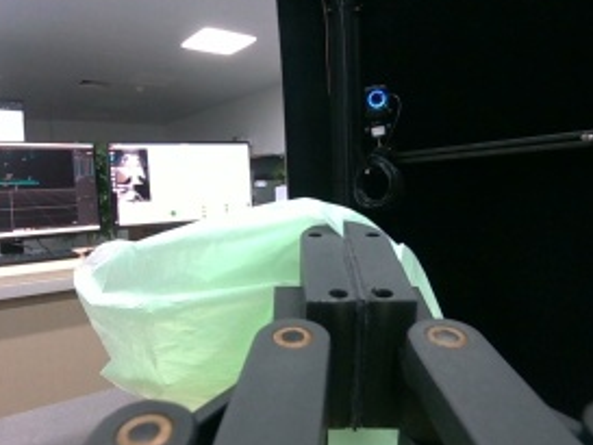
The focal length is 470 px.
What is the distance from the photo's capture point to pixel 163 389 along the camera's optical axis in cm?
15.4

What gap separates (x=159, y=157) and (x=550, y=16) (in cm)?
153.4

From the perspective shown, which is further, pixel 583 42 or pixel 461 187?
pixel 461 187

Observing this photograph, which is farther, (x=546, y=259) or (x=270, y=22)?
(x=270, y=22)

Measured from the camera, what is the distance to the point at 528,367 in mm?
1240

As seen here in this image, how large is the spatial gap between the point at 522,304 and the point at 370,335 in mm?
1319

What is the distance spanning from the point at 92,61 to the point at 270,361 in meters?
5.861

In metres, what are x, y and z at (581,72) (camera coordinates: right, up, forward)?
(0.671, 0.354, 1.101)

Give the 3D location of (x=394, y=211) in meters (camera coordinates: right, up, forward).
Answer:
(0.323, 0.035, 1.552)

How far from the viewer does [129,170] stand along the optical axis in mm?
2002

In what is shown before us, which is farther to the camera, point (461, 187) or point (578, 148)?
point (461, 187)

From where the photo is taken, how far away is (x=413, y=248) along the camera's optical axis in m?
1.501

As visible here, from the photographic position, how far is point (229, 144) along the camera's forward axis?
217.4cm

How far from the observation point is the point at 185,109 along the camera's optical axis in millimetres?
6448

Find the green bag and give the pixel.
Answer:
(192, 294)

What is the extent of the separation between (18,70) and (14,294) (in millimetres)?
4881

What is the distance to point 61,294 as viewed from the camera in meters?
1.487

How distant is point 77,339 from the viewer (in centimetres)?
152.0
